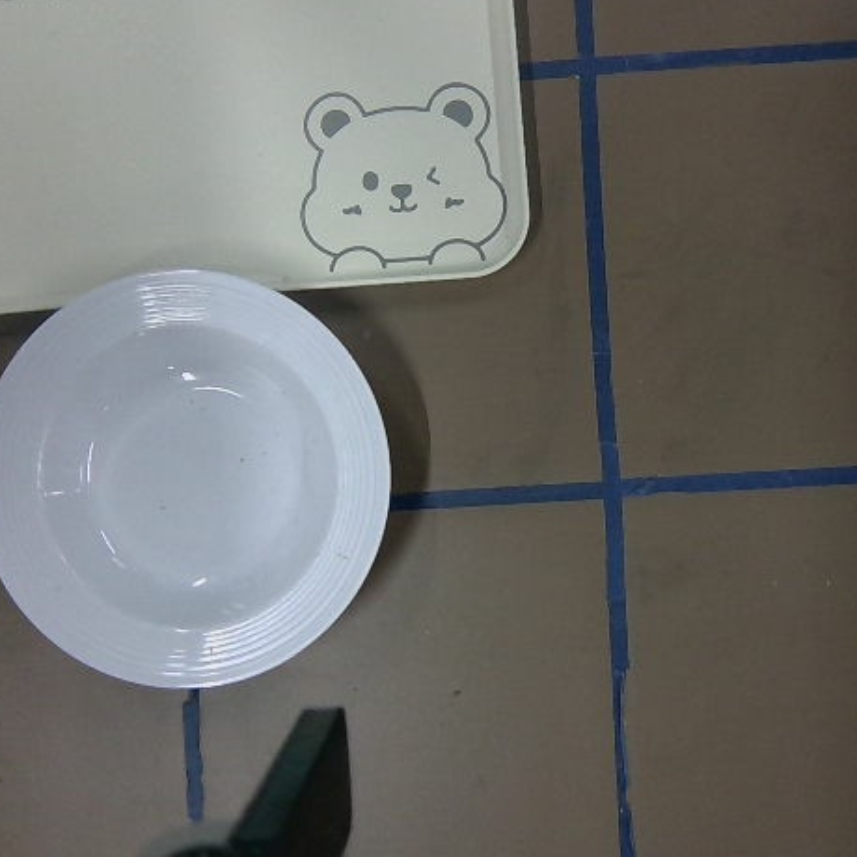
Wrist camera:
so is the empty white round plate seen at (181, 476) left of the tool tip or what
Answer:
yes
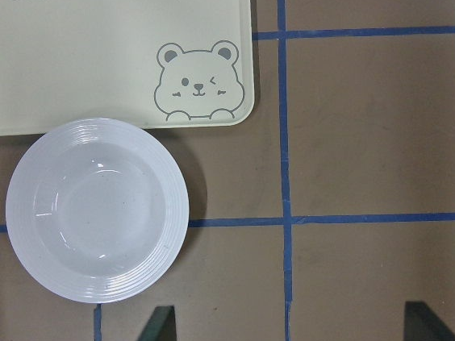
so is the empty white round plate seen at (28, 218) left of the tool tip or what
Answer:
yes
